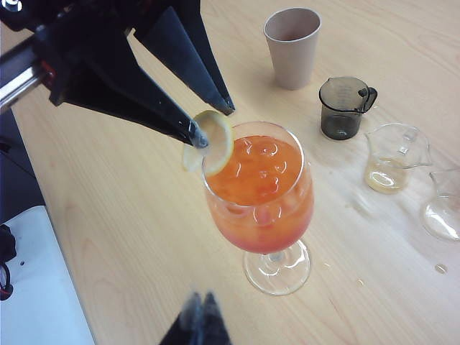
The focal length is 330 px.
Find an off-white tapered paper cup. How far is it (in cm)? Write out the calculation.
Pixel: (291, 29)
Endpoints: (269, 48), (315, 48)
Size in the image = 315 - 269 = 46 px
True size ≈ 6.1 cm
Distance from the camera = focal length * true size / size in the image = 330 * 6.1 / 46 = 43.8 cm
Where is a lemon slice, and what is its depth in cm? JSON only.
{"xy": [213, 122], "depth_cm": 21.4}
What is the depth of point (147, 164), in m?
0.479
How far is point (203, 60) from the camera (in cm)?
19.0
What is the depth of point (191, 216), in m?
0.420
